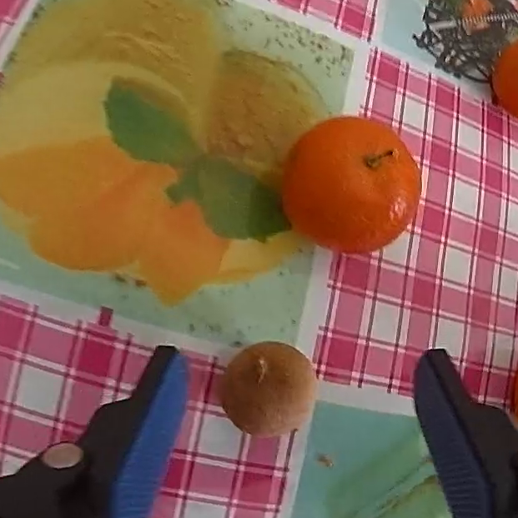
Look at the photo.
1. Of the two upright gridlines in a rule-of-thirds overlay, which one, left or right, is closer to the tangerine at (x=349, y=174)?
right
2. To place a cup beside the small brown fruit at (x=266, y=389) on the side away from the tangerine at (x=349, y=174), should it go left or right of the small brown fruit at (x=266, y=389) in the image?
left
